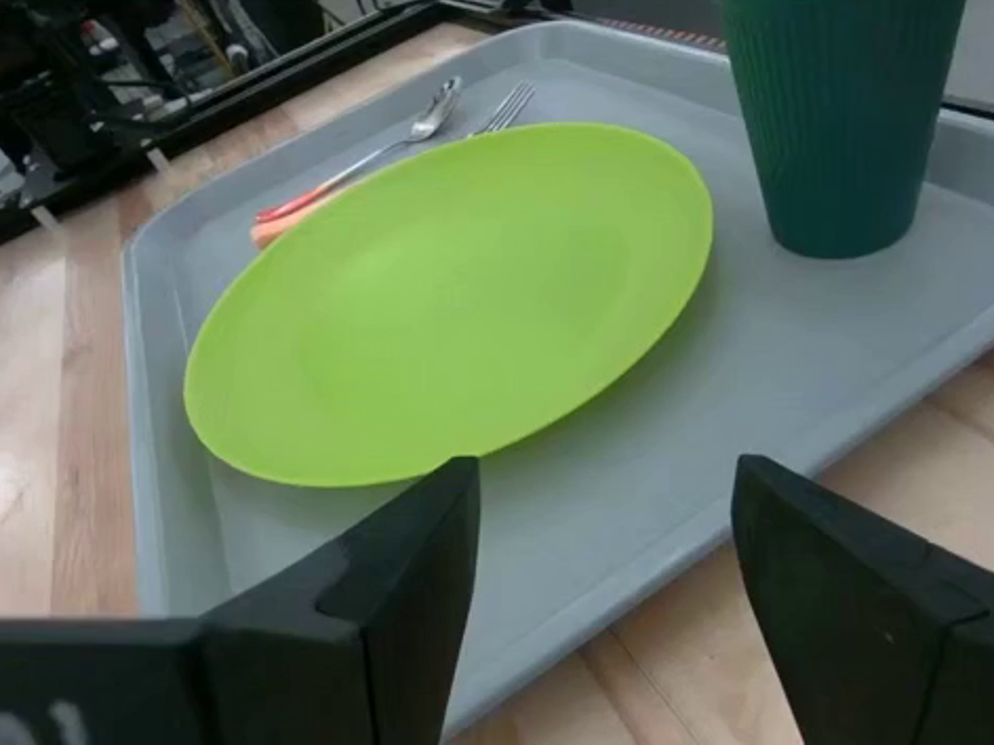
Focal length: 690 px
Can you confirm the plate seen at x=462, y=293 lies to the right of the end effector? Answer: no
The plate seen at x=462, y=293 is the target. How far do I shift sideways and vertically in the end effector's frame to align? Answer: 0.051 metres to the left; 0.026 metres down
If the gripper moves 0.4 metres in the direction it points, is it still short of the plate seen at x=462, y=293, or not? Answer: no
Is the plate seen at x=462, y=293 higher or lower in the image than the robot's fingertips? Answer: higher
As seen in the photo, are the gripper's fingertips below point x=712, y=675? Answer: no
